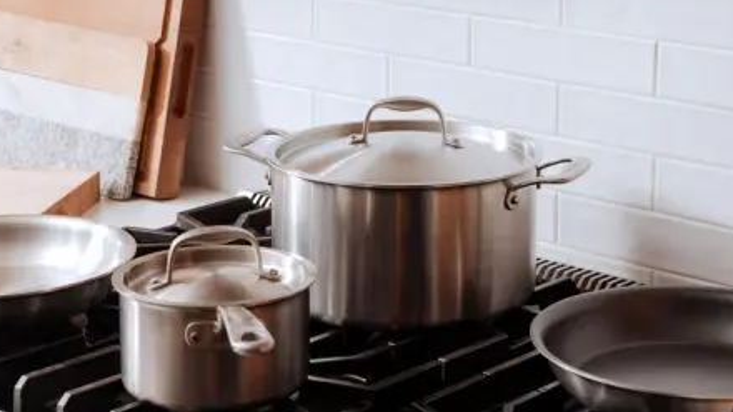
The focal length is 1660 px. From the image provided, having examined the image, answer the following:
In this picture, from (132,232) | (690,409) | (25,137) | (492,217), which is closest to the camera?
(690,409)

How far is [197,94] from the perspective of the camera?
2.43m

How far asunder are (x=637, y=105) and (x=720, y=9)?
6.4 inches

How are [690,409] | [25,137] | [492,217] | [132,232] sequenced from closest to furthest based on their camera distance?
[690,409] < [492,217] < [132,232] < [25,137]

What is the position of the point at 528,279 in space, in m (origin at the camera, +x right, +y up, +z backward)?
(0.17, -0.08, -1.77)

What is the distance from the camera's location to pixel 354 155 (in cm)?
180

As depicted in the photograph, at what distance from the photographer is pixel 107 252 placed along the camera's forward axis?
1.88 meters

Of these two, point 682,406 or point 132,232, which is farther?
point 132,232

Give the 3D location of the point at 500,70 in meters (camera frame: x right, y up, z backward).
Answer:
(0.17, 0.17, -2.04)

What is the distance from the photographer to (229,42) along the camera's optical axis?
2365mm

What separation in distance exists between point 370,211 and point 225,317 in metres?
0.29

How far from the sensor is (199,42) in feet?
7.82

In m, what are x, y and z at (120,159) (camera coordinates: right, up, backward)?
(-0.35, 0.07, -2.36)

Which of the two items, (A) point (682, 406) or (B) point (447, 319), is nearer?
(A) point (682, 406)

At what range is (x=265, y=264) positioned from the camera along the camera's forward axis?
1.64 metres

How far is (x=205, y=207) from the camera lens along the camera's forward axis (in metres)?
2.16

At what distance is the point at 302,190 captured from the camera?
1.73 metres

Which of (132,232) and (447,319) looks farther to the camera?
(132,232)

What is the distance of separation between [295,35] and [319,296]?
626 mm

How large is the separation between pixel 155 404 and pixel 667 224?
684 millimetres

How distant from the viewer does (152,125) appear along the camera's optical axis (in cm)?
237

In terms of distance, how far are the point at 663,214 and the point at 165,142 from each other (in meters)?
0.78

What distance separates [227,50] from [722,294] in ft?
3.05
